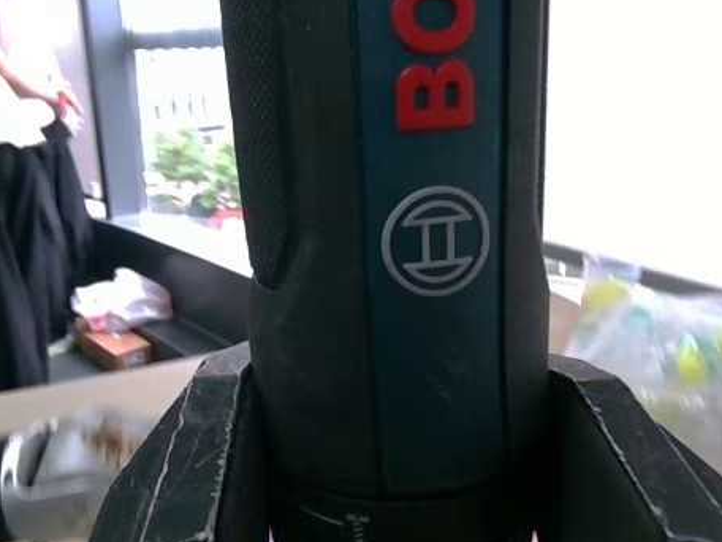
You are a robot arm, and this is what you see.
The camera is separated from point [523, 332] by 7.0 centimetres.
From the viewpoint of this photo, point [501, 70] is 6.2 centimetres away.
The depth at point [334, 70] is 6.0 centimetres.
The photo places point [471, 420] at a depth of 7.0 centimetres.
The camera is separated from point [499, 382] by 7.0 centimetres.
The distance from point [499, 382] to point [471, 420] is 0.5 centimetres.
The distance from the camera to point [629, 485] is 6.0 centimetres.
